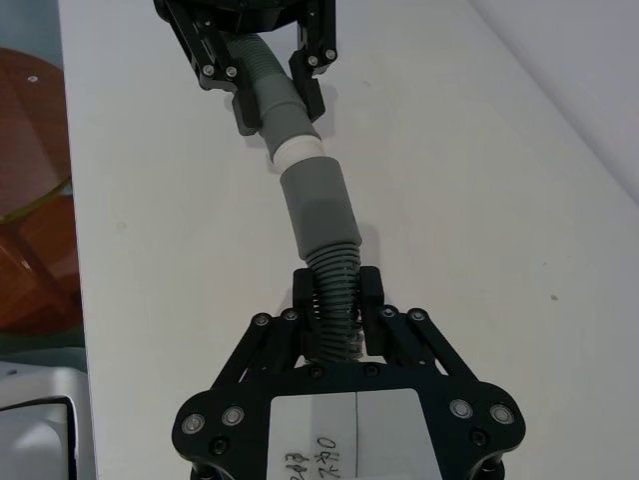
the spot at (397,50) depth from viewpoint (inches)	15.4
closer one (the spot at (399,431), the spot at (338,333))	spot at (399,431)
the spot at (75,131) z distance from camera (inches)	12.0
the spot at (459,103) z distance from camera (inches)	14.4
the spot at (459,103) to the spot at (399,431) straight line (inches)	13.3
